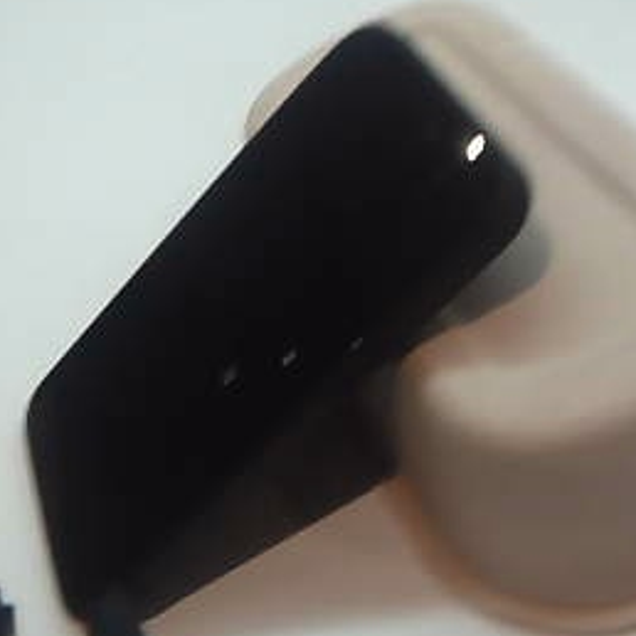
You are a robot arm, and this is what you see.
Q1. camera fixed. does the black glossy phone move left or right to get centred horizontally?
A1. Right.

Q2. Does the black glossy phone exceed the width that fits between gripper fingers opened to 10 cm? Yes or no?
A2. No.

